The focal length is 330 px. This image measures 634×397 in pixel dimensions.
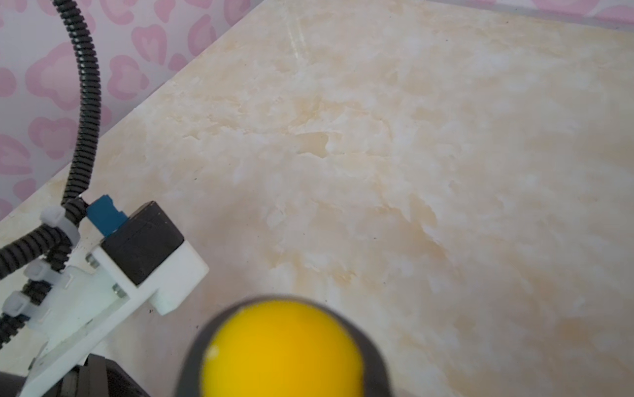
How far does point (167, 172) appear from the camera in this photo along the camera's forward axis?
337 millimetres

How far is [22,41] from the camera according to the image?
361 mm

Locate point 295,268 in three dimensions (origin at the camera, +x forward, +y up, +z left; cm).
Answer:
(25.2, -4.8, 1.8)

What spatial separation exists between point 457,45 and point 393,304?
250 millimetres

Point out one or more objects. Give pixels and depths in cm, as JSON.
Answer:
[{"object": "blurred yellow-capped black screwdriver handle", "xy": [283, 379], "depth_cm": 5.7}]

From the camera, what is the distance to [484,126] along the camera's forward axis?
11.14 inches

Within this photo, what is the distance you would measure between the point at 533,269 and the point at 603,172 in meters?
0.083

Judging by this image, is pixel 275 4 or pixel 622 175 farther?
pixel 275 4

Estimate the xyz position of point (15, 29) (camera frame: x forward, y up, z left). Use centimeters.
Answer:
(35.0, 19.6, 37.3)

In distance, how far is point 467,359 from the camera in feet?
0.666

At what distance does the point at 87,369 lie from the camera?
155 millimetres

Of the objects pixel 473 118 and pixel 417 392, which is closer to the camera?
pixel 417 392

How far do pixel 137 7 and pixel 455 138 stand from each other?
45.6 cm

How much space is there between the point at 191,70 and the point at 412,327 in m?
0.401

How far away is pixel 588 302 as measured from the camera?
0.681 feet

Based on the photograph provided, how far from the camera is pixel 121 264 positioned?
5.50 inches

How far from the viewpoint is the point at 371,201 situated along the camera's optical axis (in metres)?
0.268

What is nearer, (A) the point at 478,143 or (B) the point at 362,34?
(A) the point at 478,143
